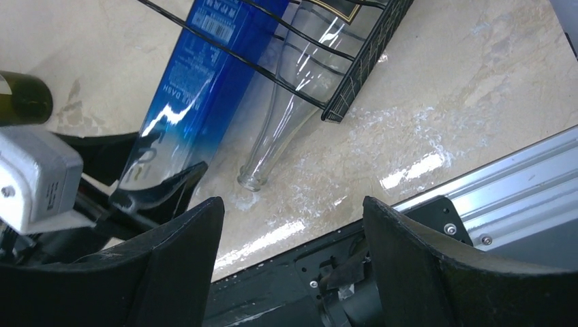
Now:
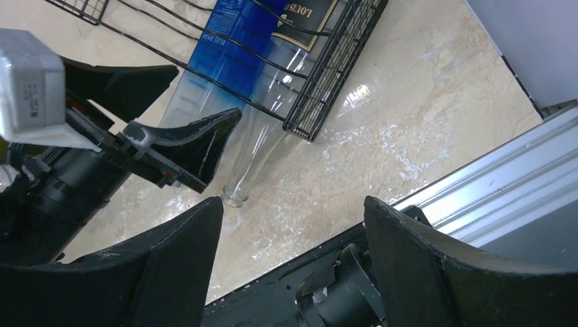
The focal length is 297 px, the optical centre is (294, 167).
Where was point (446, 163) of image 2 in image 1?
[484, 153]
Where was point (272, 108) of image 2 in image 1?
[299, 86]
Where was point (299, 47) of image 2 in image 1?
[338, 17]
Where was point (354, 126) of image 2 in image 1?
[386, 106]
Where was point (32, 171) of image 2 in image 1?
moved
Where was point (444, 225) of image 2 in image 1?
[473, 217]
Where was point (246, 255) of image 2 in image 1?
[260, 234]
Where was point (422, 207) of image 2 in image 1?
[451, 198]
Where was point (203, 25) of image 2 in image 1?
out of view
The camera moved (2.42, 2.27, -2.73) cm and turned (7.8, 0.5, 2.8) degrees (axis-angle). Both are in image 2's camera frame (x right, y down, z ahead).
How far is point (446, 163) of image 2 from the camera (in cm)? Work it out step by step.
In image 1: (484, 153)
Lens distortion: small
Without the rotation = (484, 153) rotated by (-7.8, -0.5, -2.8) degrees = (481, 184)
Shift in x = 481 - 446 = 35 px
Pixels from centre = 481 - 294 = 187 px
Depth = (focal length * move right - pixels from centre * move ahead) / shift = (297 * 2.42 - 187 * (-2.73)) / 35 = (718.74 - (-510.51)) / 35 = 1229.25 / 35 = 35.1 cm
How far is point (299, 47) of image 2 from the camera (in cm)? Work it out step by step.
In image 1: (338, 17)
Lens distortion: small
Without the rotation = (338, 17) rotated by (-7.8, -0.5, -2.8) degrees = (327, 63)
Shift in x = 327 - 299 = 28 px
Pixels from centre = 327 - 294 = 33 px
Depth = (focal length * move right - pixels from centre * move ahead) / shift = (297 * 2.42 - 33 * (-2.73)) / 28 = (718.74 - (-90.09)) / 28 = 808.83 / 28 = 28.9 cm
